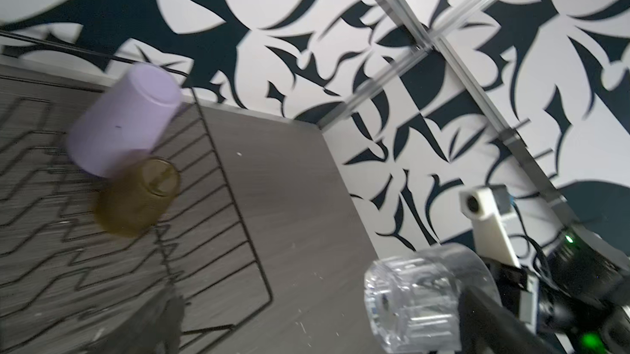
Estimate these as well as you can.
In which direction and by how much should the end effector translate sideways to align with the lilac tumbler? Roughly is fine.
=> 9 in to the left or so.
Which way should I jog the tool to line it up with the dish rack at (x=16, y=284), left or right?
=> For the dish rack, it's left.
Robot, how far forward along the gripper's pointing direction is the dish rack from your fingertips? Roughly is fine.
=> 5 in more.
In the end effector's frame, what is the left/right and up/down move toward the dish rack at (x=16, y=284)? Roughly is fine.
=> The gripper should go 11 in to the left and 6 in down.
